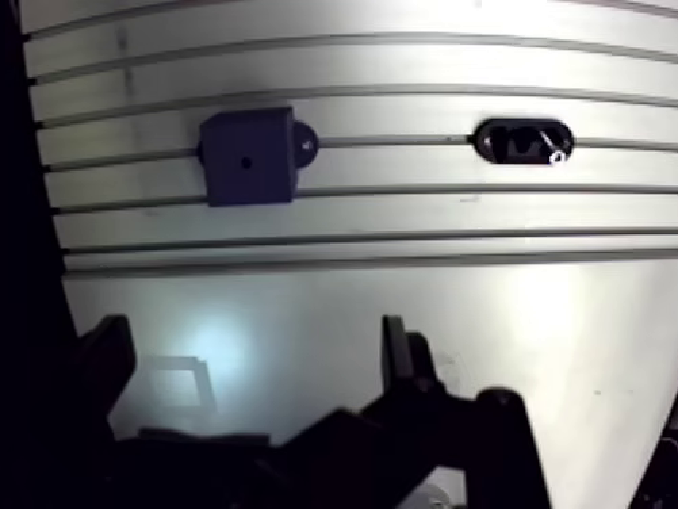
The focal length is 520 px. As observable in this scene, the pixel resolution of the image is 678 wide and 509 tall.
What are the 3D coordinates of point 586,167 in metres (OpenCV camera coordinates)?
(0.260, -0.093, 0.497)

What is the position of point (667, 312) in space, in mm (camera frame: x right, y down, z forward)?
(408, 69, 547)

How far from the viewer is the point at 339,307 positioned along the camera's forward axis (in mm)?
553

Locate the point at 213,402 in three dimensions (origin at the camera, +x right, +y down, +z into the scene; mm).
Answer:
(-155, 181, 608)

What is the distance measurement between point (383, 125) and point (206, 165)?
0.564 feet

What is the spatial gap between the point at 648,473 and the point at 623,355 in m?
2.018

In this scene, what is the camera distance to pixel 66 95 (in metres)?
0.472

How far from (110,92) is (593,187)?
515mm

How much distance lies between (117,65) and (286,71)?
0.576 feet

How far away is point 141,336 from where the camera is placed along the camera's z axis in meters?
0.572

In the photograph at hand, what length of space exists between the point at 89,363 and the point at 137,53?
0.414 metres

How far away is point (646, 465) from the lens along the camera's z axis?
2.136 ft

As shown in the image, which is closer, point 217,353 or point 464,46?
point 464,46

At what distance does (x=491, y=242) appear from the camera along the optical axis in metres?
0.534

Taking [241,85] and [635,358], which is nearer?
[241,85]

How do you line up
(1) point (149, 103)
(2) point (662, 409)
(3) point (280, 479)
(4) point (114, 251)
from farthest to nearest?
(2) point (662, 409) → (4) point (114, 251) → (1) point (149, 103) → (3) point (280, 479)

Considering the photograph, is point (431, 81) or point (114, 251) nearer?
point (431, 81)

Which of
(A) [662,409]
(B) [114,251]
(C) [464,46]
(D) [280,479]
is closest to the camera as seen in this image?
(D) [280,479]

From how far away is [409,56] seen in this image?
0.459 metres

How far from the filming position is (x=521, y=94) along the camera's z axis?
47.3 centimetres

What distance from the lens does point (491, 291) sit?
0.543m

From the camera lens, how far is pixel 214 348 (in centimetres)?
57.6

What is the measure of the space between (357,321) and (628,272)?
31.8 centimetres
